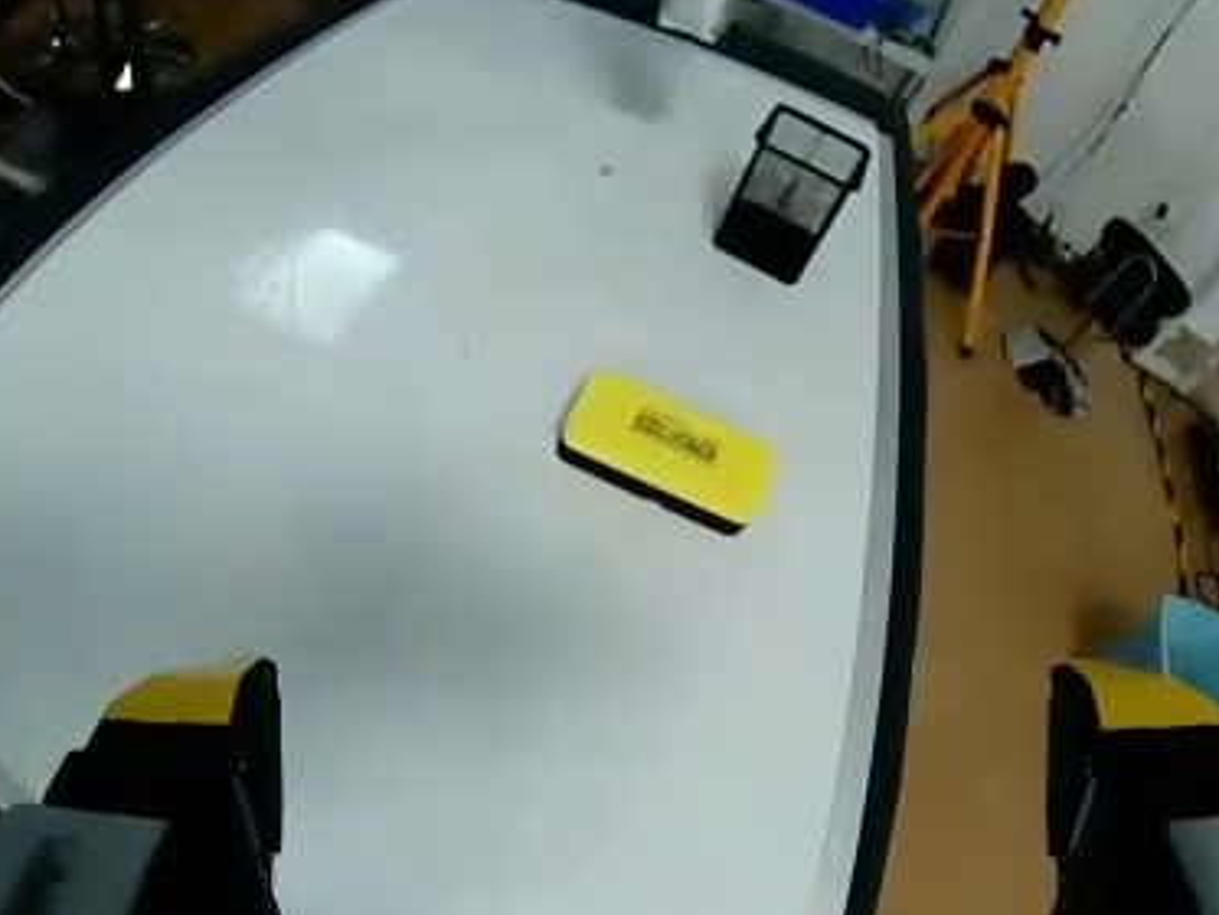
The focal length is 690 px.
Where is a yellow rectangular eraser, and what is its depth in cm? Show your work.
Location: (629, 432)
Endpoints: (573, 408), (767, 496)
Size in pixels = sqrt((767 - 573)^2 + (496 - 408)^2) = 213 px
Physical size ≈ 11.0 cm
Distance = focal length * physical size / size in pixels = 690 * 11.0 / 213 = 35.6 cm
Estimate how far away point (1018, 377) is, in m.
1.889
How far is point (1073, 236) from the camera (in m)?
2.512
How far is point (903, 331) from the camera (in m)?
0.519
